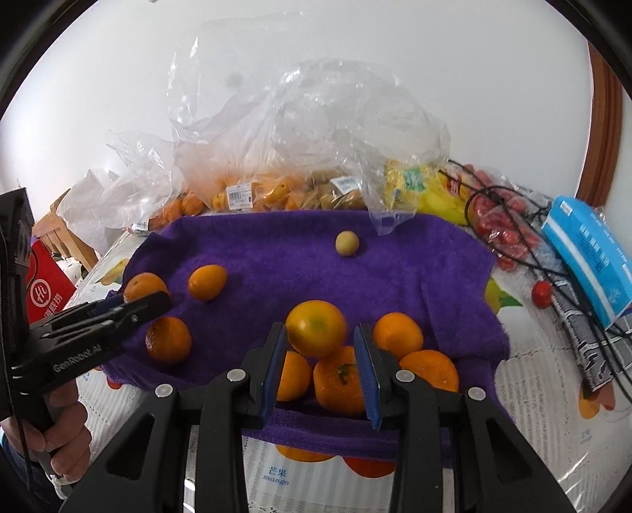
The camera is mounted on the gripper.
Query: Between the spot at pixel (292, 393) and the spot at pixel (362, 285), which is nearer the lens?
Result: The spot at pixel (292, 393), by the look of it.
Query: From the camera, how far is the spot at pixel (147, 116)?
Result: About 0.344m from the camera.
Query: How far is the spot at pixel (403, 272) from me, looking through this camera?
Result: About 0.222m.
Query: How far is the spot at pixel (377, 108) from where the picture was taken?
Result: The camera is 0.258m from the spot at pixel (377, 108).
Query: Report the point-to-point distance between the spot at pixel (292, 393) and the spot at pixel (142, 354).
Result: ~0.161m
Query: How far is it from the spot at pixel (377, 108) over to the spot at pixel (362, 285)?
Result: 0.228m or so.
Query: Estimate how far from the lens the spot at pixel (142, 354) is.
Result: I'd say 0.176m.
